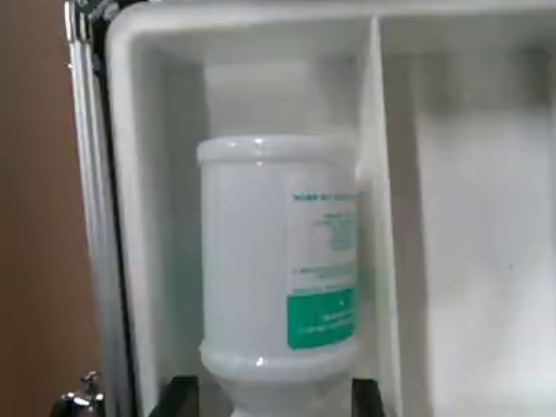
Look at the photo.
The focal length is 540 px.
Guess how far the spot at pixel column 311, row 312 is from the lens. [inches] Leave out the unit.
5.3

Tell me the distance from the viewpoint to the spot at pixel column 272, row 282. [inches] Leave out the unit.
5.4

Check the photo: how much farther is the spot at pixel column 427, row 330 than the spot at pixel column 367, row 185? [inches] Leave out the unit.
1.0

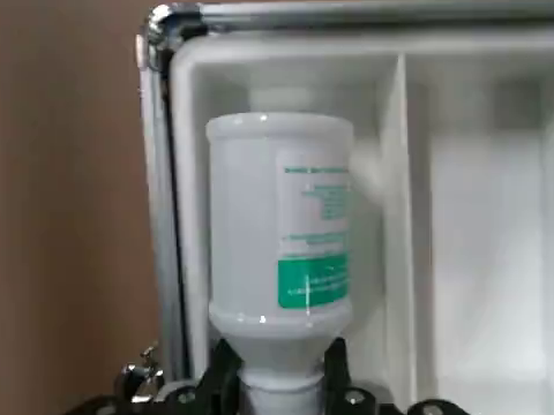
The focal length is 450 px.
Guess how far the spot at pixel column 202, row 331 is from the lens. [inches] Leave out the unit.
5.5

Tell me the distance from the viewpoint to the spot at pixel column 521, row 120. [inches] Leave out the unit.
6.7

